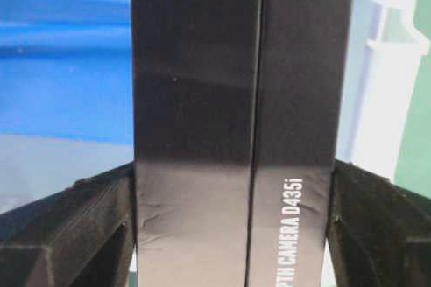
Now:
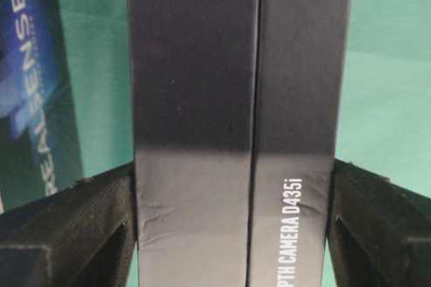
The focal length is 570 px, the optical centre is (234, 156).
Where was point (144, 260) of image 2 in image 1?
moved
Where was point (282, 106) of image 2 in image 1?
moved
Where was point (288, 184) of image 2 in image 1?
moved
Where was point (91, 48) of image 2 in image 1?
hidden
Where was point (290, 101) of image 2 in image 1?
moved
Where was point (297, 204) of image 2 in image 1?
moved
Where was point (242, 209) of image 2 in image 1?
moved
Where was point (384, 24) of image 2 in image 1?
hidden
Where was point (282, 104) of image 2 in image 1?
moved
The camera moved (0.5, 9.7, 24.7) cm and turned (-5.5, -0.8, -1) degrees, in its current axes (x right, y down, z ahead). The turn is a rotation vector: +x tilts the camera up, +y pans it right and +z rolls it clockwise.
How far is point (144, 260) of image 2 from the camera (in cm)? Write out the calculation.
Match in image 1: it moved, so can't triangulate
Estimated depth ~ 15.5 cm
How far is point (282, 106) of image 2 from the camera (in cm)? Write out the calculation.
Match in image 1: it moved, so can't triangulate
Estimated depth ~ 13.8 cm
